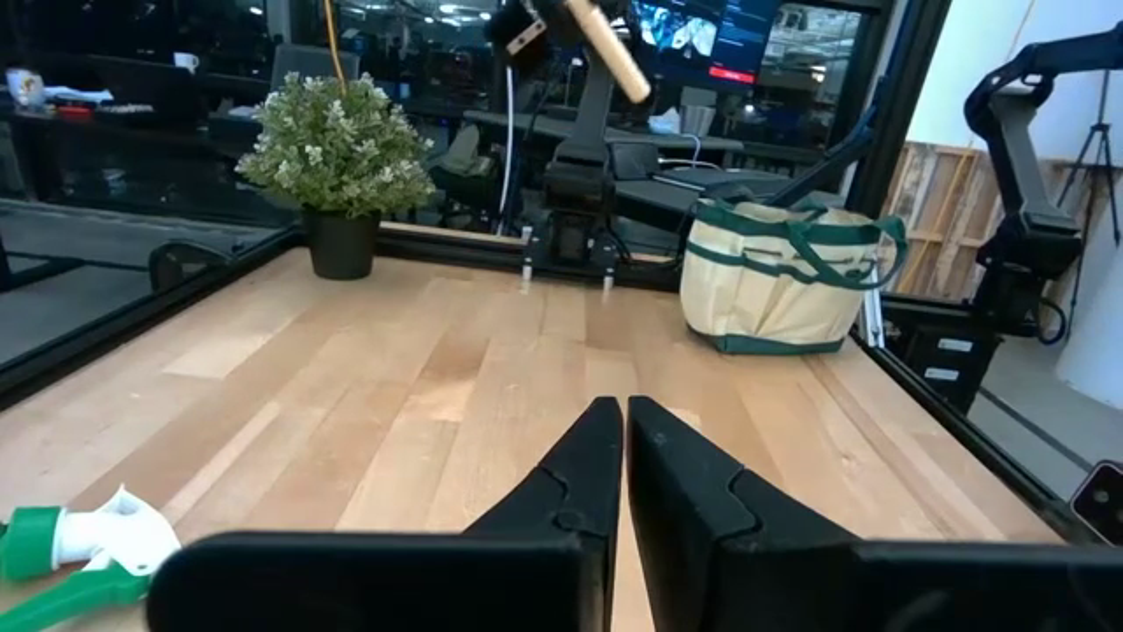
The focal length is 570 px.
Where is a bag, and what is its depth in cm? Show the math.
Position in the image: (781, 264)
Endpoints: (683, 274), (879, 286)
Size in pixels = √((879 − 683)² + (286 − 274)²) = 196 px
Physical size ≈ 21.1 cm
Distance from the camera = focal length × physical size / size in pixels = 570 × 21.1 / 196 = 61.4 cm
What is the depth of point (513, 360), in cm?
53.8
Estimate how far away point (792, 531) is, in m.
0.058
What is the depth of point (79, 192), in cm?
351.3
